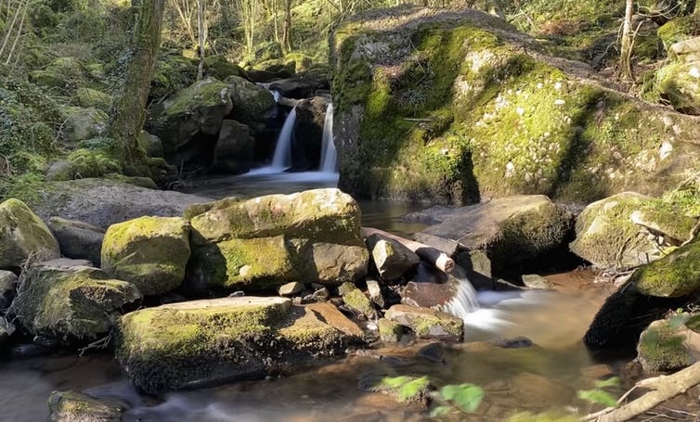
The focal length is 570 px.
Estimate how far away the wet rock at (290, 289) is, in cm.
530.9
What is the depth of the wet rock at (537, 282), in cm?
627.7
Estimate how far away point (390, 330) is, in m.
4.777
